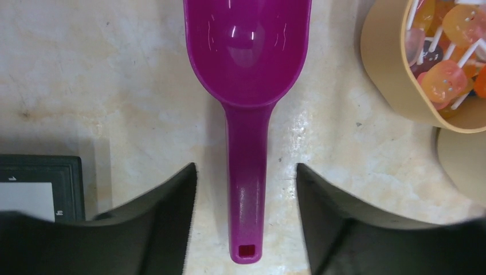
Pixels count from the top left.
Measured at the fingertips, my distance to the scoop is 0.08 m.
